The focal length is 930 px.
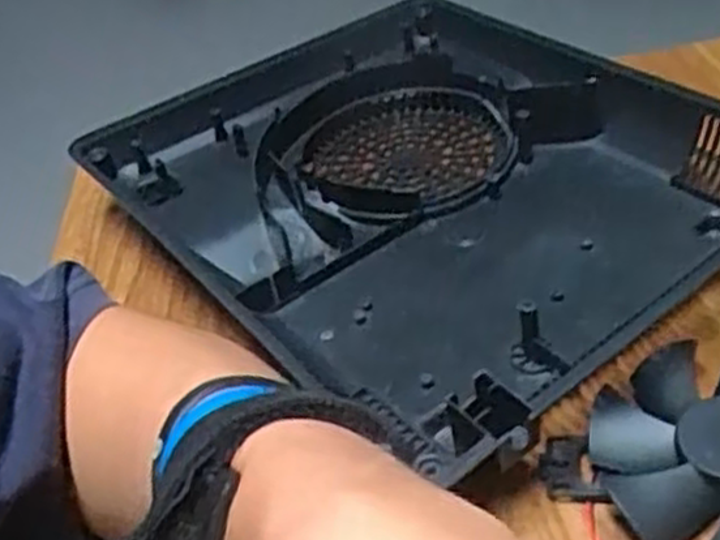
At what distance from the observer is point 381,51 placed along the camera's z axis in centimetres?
62.0

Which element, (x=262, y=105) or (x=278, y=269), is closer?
(x=278, y=269)

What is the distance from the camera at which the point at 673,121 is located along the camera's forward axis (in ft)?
1.637

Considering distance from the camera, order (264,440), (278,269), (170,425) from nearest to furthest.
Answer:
(264,440)
(170,425)
(278,269)

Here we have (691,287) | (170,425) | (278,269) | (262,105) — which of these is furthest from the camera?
(262,105)

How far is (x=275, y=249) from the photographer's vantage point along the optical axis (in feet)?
1.659

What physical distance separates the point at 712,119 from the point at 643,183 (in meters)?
0.051

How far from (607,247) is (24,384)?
28.2 cm

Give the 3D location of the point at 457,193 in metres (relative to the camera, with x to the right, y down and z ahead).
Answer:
(0.055, -0.043, 0.522)

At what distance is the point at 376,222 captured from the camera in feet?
1.657

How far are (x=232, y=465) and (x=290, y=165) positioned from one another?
1.050 feet

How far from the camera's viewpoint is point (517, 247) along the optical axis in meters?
0.477

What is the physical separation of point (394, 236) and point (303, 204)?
0.192ft

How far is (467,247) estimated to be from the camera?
0.483m

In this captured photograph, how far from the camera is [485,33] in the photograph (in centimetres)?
61.6

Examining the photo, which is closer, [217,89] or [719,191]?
[719,191]

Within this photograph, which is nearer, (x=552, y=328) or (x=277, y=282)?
(x=552, y=328)

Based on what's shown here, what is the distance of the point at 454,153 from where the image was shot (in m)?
0.565

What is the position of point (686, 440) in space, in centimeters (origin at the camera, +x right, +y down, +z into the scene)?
(12.6, 6.6, 35.6)

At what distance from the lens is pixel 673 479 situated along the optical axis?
1.137ft

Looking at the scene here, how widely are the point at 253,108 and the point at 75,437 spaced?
32.4cm

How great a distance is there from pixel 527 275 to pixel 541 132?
0.128 m

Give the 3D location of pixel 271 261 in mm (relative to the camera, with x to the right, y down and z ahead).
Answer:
(-46, -5, 499)
